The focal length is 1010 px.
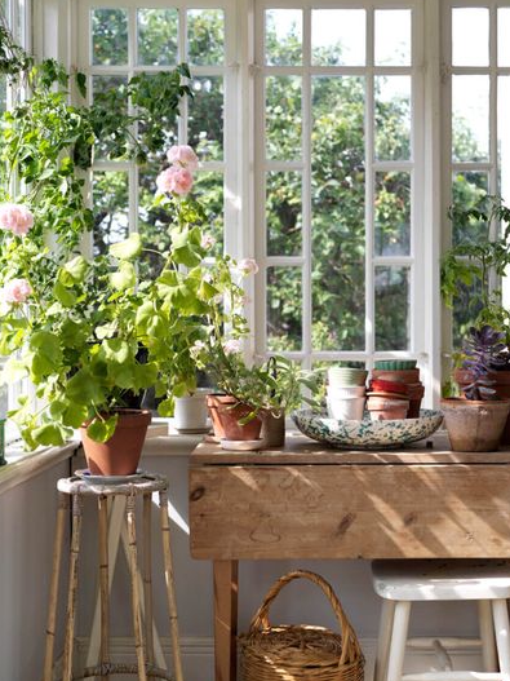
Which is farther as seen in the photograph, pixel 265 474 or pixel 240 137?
pixel 240 137

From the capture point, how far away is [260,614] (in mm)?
2899

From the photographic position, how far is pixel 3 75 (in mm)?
2935

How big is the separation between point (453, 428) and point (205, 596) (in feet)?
3.48

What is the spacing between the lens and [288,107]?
3.45 meters

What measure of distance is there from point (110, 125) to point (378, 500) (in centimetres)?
142

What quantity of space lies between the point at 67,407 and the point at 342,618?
97 cm

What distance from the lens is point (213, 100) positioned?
11.3 ft

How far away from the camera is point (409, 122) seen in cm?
344

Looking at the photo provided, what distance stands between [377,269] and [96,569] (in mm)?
1365

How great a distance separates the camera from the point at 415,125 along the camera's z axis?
135 inches

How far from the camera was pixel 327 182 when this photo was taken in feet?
11.3

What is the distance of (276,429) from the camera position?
2877 mm

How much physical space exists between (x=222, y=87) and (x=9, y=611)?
1860 millimetres

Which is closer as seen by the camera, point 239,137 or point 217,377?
point 217,377

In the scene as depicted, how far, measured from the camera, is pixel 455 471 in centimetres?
270

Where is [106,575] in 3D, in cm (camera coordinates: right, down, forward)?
(-42, 66, 283)

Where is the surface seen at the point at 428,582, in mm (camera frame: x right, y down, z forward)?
(468, 653, 2699)

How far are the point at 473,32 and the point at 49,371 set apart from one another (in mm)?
1986

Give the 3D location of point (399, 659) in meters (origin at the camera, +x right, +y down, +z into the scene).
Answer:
(0.39, 0.85, 2.66)

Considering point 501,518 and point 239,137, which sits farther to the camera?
point 239,137
